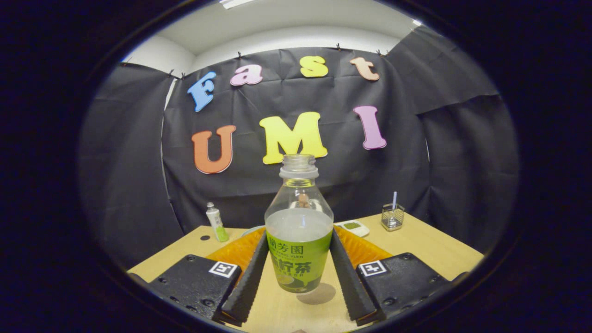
Question: Next, the distance between the surface at 305,108 and the surface at 180,138. I need it in millimetres. Roughly is fine. Say it as you would aloud.
Answer: eight hundred twenty-seven millimetres

Question: How far is the surface at 256,266 from where the picture was taken? I need it in millimetres. Roughly is fine. Say it as you would aloud.
Answer: eighty millimetres

Question: Is the surface at 350,120 in excess of 500 millimetres from the lens?
Answer: yes

Question: Using depth, how far is the surface at 223,159 from the surface at 350,120? I need it in millimetres. Roughly is fine. Say it as you would aloud.
Answer: seven hundred sixty-two millimetres

Question: Roughly how far is the surface at 256,266 from the surface at 183,201 in the actual scene? I need it in millimetres. Roughly is fine. Say it as you would aloud.
Answer: nine hundred ninety millimetres

Question: Compute the depth of the surface at 177,214 in camera coordinates. I need it in millimetres. Roughly is fine. Say it as you would aloud.
Answer: six hundred ninety-six millimetres

